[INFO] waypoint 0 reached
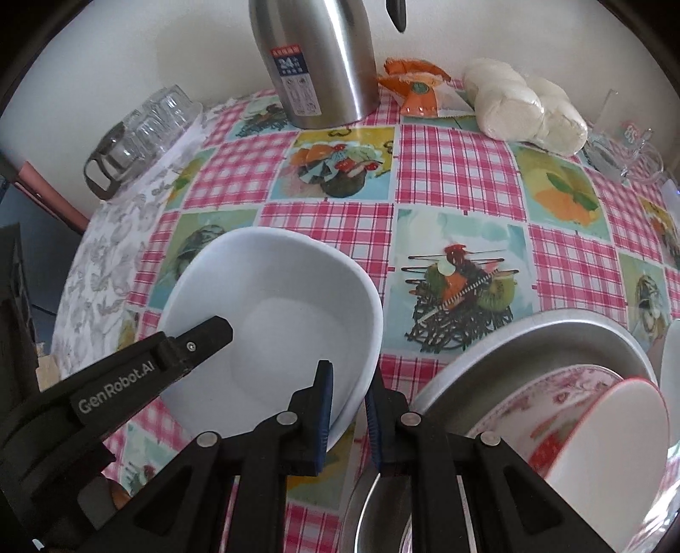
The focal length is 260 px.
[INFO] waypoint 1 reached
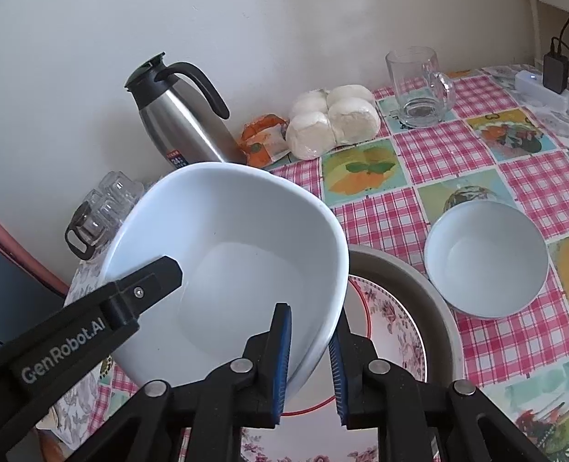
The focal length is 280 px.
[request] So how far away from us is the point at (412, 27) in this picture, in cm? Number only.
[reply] 42.0
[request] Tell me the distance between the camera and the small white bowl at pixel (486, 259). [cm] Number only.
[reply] 20.7
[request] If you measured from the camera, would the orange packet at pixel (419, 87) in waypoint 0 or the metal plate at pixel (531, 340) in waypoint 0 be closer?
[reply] metal plate
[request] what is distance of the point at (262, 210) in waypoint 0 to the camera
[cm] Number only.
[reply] 23.1
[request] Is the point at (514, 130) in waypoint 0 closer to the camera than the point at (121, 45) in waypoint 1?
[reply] yes
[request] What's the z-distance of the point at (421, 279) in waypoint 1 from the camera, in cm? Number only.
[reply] 19.8
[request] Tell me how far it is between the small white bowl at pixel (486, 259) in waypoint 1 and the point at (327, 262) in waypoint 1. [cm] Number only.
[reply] 18.6
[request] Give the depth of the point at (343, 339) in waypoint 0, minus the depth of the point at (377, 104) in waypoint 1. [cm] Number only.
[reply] -32.5
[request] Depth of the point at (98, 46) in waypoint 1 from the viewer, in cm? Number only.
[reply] 45.0
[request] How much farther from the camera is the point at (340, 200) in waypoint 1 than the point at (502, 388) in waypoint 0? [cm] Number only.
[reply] 26.5
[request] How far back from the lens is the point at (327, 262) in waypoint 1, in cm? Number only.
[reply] 11.8
